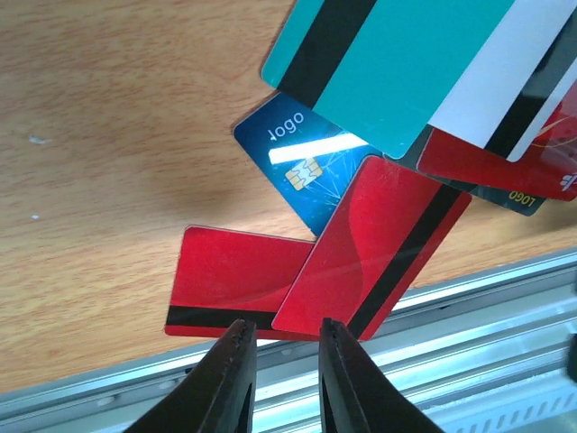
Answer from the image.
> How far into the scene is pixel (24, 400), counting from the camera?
16.6 centimeters
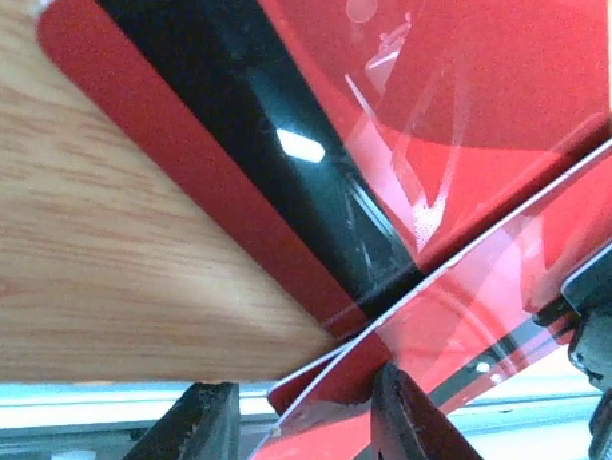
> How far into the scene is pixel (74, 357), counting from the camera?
6.4 centimeters
